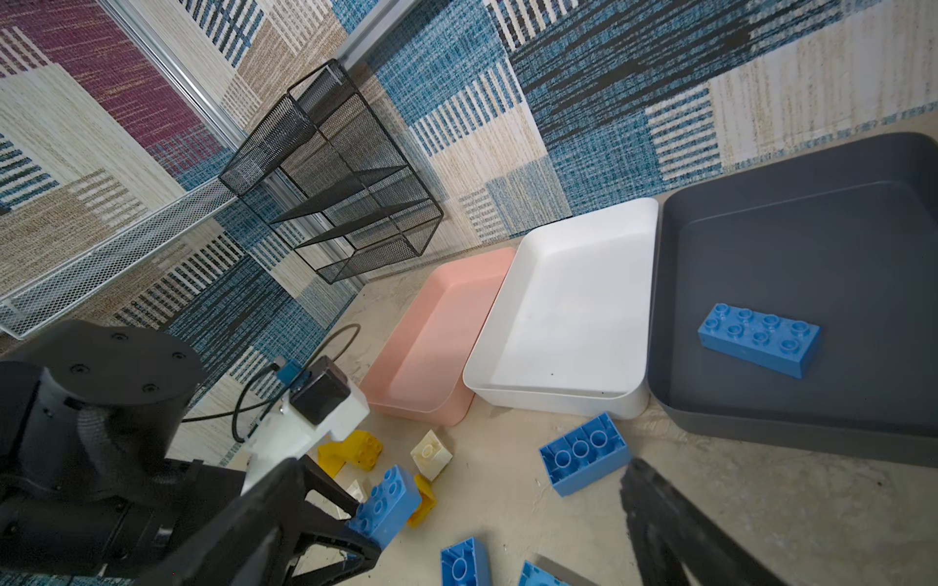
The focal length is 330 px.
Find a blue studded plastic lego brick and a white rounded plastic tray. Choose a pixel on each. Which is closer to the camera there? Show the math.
Blue studded plastic lego brick: pixel (763, 338), depth ≈ 23.9 cm
White rounded plastic tray: pixel (558, 355), depth ≈ 36.4 cm
Comparison: 23.9 < 36.4
Closer to the camera: blue studded plastic lego brick
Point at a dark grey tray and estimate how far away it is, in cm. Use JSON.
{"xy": [806, 239], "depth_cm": 29.7}
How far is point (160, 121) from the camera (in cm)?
67.8
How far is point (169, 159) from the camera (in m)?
0.681
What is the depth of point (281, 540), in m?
0.083
